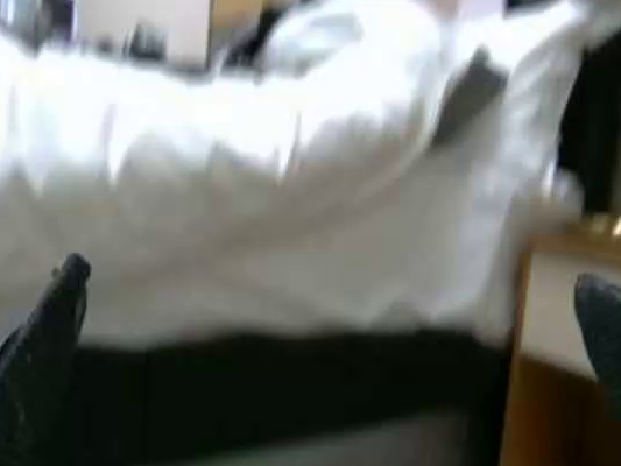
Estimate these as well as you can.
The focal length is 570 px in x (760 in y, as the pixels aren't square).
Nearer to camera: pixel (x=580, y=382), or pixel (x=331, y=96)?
Pixel (x=331, y=96)
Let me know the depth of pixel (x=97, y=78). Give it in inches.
Approx. 22.0 inches
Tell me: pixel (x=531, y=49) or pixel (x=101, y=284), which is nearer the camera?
Pixel (x=101, y=284)
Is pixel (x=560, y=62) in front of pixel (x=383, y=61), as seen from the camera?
No
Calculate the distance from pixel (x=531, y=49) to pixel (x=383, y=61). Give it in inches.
Approx. 16.6 inches
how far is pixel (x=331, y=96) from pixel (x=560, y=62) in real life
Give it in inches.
Approx. 23.9 inches
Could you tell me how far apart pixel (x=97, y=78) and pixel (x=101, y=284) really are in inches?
Approx. 6.0 inches
